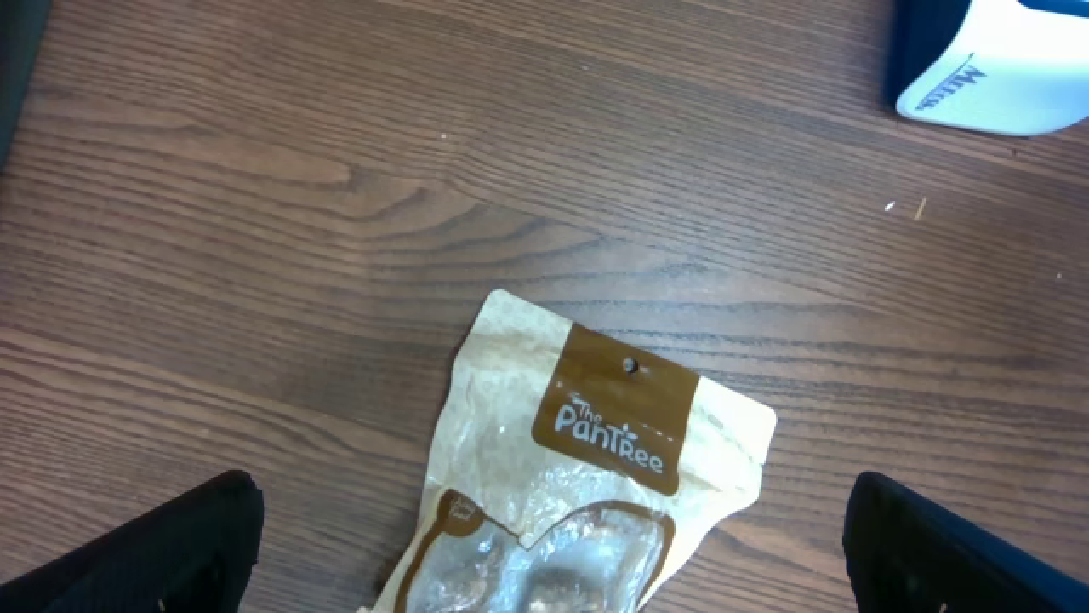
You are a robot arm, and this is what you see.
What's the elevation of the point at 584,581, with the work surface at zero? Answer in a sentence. It's 1.6 centimeters up.
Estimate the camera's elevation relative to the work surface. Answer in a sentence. It's 28.1 centimeters up.
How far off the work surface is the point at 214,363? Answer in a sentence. It's 0.0 centimeters up.
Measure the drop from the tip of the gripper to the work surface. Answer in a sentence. I'd estimate 18.4 centimeters.
